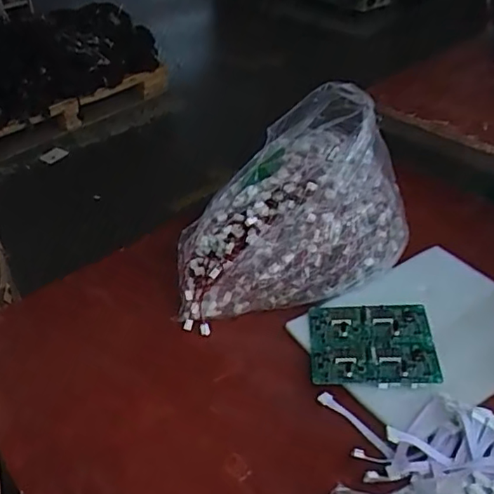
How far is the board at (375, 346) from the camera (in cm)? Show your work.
Opposite edges: (309, 349), (435, 346)
True size ~ 15.0 cm
Apparent size = sqrt((435 - 309)**2 + (349 - 346)**2) = 126 px
Focal length ~ 550 px
Distance = focal length * true size / apparent size = 550 * 15.0 / 126 = 65.5 cm
